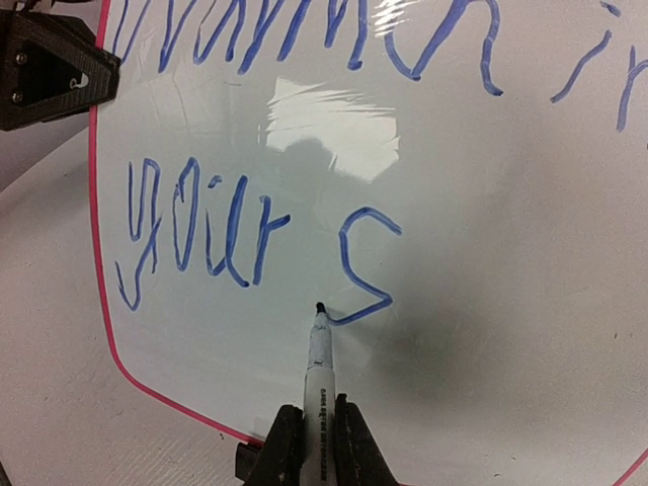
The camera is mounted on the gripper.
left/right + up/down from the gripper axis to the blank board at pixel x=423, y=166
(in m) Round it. right 0.03 meters and up 0.06 meters
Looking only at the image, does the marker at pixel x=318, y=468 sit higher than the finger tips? no
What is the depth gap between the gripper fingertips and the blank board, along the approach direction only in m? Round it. 0.05 meters
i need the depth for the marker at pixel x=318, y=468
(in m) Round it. 0.07 meters
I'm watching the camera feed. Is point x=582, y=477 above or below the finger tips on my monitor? below
